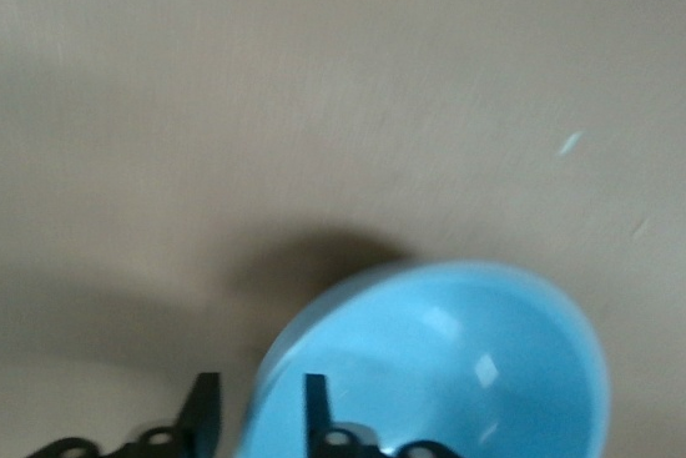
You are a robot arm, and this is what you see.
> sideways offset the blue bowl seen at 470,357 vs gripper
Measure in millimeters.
About 84 mm right.
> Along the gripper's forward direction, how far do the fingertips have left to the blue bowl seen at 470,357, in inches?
Around 1.3 in forward.
